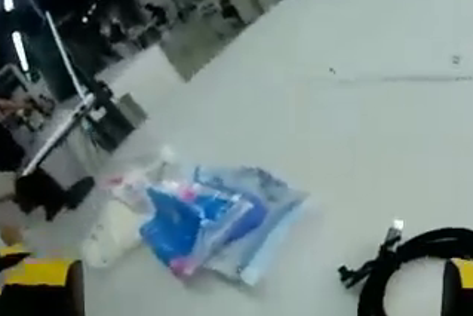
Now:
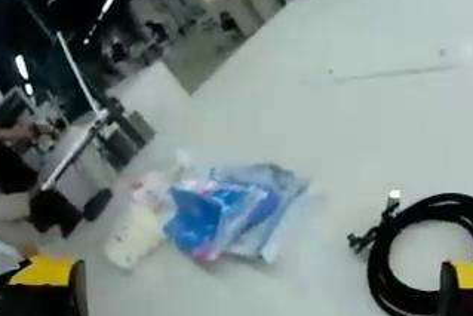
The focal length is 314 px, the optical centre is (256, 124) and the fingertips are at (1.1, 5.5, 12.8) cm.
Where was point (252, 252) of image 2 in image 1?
[233, 271]
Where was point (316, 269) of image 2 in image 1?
[303, 298]
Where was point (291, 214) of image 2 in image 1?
[279, 230]
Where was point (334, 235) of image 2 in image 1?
[325, 262]
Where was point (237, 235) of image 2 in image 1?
[217, 249]
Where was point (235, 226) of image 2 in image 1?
[214, 240]
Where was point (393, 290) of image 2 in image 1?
out of view
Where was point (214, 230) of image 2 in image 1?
[192, 242]
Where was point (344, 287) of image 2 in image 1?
out of view
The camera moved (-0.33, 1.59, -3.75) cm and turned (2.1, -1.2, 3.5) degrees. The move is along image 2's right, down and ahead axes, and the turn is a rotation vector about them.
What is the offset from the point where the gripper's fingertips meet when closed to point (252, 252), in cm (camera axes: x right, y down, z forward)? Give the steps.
Match in image 1: (233, 271)
Lens distortion: too large to triangulate
Estimated depth ≈ 29.0 cm
Right of the camera ≈ -0.4 cm
Down from the camera ≈ 12.6 cm
From the fingertips = (right, down, depth) - fingertips = (-0.4, 12.6, 29.0) - (1.1, 5.5, 12.8) = (-1.5, 7.1, 16.2) cm
Would closing now pinch that exact spot? no
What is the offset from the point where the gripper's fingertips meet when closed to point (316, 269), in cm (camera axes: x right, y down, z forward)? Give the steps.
Match in image 1: (303, 298)
Lens distortion: too large to triangulate
Estimated depth ≈ 25.3 cm
Right of the camera ≈ 5.3 cm
Down from the camera ≈ 12.8 cm
From the fingertips = (right, down, depth) - fingertips = (5.3, 12.8, 25.3) - (1.1, 5.5, 12.8) = (4.2, 7.3, 12.5) cm
Would closing now pinch that exact spot? no
